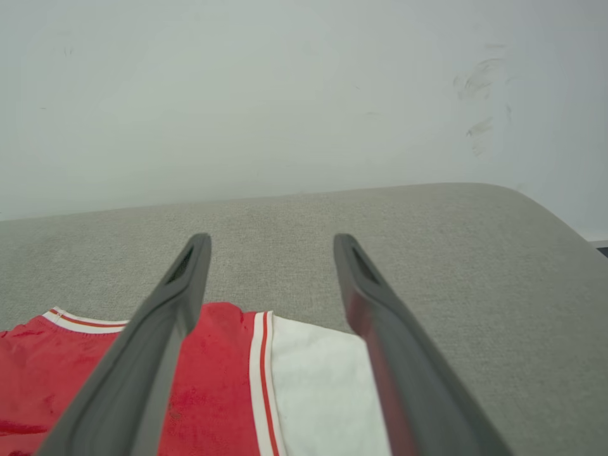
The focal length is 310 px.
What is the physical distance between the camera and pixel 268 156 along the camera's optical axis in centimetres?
63.5

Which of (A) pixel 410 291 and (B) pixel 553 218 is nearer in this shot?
(A) pixel 410 291

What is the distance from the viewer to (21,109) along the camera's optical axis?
21.71 inches

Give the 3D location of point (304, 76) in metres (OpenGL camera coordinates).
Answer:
(0.000, 0.274, -0.556)

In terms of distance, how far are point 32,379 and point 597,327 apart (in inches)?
18.84

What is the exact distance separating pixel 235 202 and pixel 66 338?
293mm

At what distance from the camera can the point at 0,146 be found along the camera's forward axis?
1.936 ft

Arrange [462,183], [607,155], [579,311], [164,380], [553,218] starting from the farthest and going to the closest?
[607,155], [462,183], [553,218], [579,311], [164,380]

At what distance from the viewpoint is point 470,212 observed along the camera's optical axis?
1.395 feet

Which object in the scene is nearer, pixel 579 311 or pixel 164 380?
pixel 164 380

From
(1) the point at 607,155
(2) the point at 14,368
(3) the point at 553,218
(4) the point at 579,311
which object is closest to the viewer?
(2) the point at 14,368

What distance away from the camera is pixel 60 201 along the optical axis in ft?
2.199

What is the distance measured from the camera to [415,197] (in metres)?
0.463

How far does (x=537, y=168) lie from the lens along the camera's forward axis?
0.677 m

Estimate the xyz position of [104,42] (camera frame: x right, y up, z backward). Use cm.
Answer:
(-35.4, 33.3, -50.1)

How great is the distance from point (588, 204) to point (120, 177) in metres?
1.046

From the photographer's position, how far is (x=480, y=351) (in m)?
0.259

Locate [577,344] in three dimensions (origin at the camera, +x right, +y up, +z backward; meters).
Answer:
(0.221, -0.095, -0.264)

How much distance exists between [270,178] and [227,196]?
4.32 inches

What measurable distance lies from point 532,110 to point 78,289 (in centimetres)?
79.6

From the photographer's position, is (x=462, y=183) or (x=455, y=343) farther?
(x=462, y=183)

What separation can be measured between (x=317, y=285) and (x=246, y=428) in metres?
0.145

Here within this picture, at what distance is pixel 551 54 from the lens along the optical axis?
0.557 m
